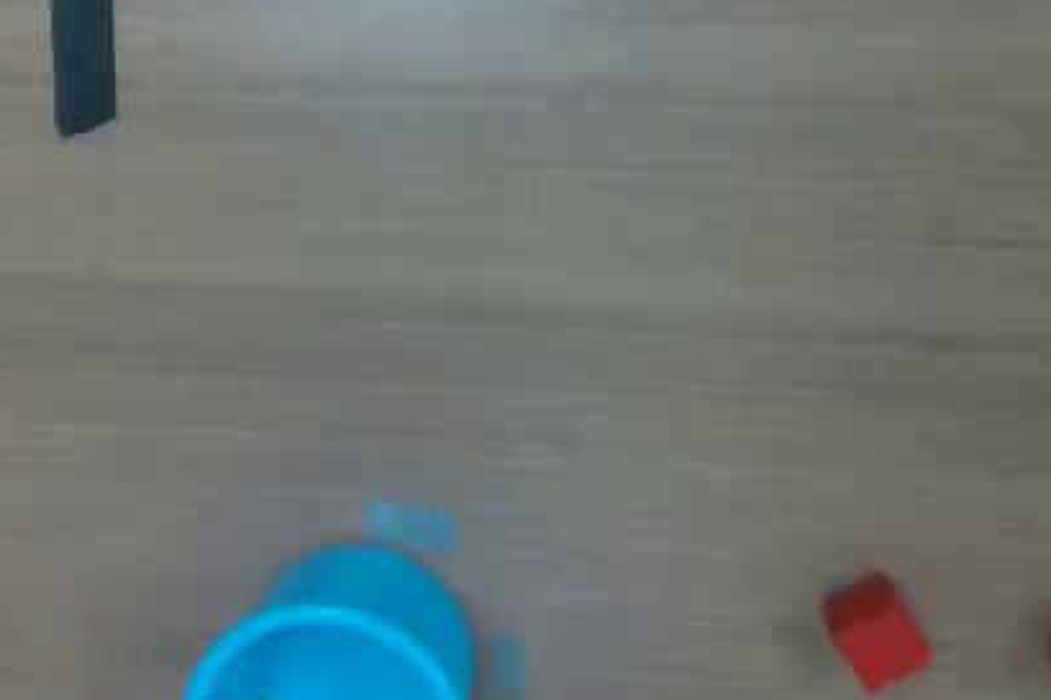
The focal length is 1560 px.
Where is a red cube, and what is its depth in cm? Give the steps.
Location: (872, 624)
Opposite edges: (841, 651), (911, 613)
Apparent size = sqrt((911 - 841)^2 + (651 - 613)^2) = 80 px
True size: about 2.7 cm
Distance from the camera = focal length * true size / apparent size = 1560 * 2.7 / 80 = 52.6 cm
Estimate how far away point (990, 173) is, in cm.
52.5
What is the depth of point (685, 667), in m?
0.575
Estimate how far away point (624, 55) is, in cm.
53.7
